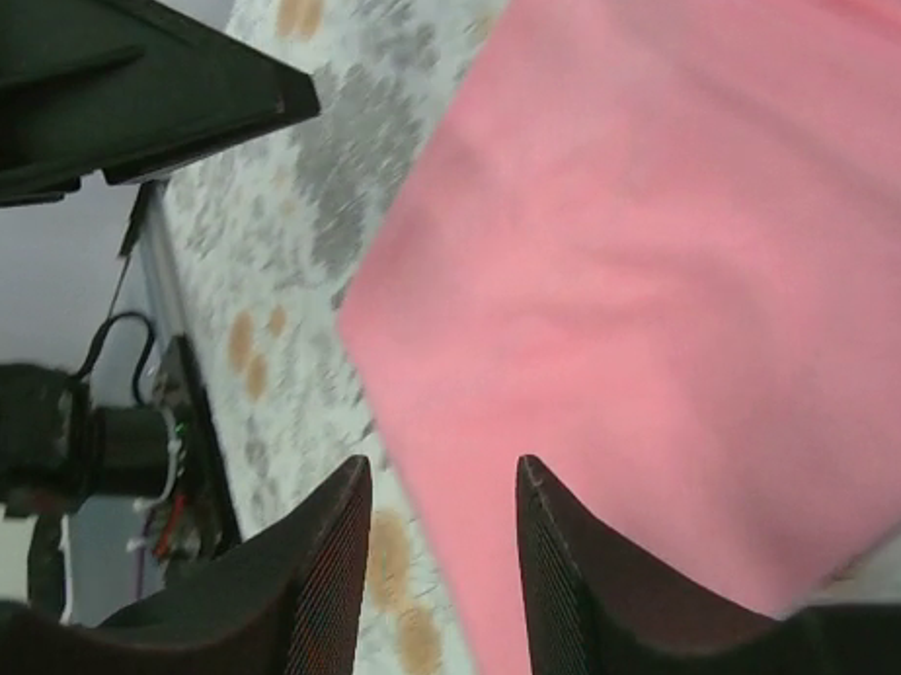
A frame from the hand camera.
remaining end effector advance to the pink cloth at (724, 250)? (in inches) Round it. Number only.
3
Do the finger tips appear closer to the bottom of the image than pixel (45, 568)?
no
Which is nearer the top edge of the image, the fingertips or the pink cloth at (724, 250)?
the pink cloth at (724, 250)
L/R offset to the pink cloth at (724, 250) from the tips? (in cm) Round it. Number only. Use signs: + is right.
+8
